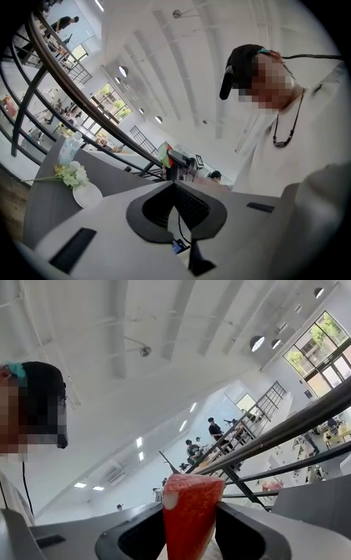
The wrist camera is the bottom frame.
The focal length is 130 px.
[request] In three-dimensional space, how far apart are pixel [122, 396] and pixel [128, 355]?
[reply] 0.88 metres
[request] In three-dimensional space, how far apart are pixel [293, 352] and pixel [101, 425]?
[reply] 8.12 metres
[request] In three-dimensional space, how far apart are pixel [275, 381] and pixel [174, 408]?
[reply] 5.82 metres
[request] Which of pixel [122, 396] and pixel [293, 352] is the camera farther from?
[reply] pixel [293, 352]
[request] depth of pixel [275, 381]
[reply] 5.35 metres
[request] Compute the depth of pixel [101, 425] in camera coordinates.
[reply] 2.44 metres
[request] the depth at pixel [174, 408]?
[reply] 3.14 metres
